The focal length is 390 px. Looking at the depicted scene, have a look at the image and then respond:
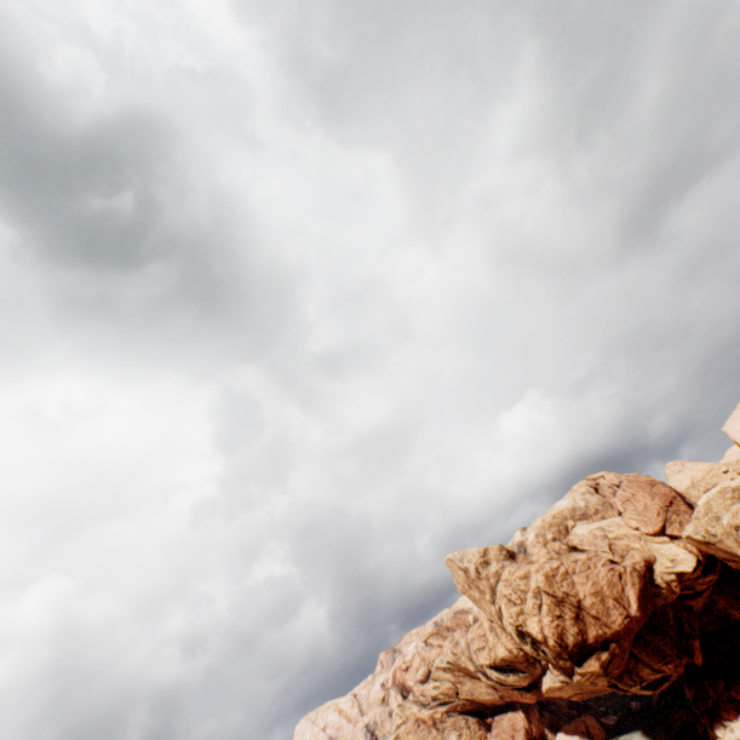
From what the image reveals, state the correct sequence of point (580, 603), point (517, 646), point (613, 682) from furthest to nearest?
point (517, 646) > point (613, 682) > point (580, 603)

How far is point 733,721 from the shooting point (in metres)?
59.4

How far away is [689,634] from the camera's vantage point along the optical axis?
62.9m

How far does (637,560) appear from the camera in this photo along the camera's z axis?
6425 cm

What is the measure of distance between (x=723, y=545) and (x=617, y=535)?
1744cm

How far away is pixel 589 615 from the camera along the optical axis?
60150 millimetres

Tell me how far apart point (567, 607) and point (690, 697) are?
96.7 ft

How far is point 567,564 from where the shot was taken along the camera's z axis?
65612 millimetres

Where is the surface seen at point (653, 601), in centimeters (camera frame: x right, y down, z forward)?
(4779, 3824, 6355)

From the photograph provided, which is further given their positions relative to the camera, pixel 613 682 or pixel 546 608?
pixel 613 682

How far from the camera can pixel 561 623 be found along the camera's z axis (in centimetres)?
6044

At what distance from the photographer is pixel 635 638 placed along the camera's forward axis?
209 feet

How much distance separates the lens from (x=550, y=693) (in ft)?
249

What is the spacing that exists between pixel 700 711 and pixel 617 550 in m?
26.3

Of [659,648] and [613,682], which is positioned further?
[613,682]

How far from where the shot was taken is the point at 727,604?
68.9 metres

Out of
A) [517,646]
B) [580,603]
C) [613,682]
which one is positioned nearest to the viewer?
[580,603]

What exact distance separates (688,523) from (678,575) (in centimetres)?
898

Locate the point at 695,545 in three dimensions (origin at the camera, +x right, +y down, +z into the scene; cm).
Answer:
(5425, 2872, 6296)

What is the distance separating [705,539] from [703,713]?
104 ft

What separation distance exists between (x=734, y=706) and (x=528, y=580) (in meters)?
35.2

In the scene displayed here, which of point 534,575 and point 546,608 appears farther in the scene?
point 534,575

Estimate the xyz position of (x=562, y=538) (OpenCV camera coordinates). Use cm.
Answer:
(3934, 3342, 7658)
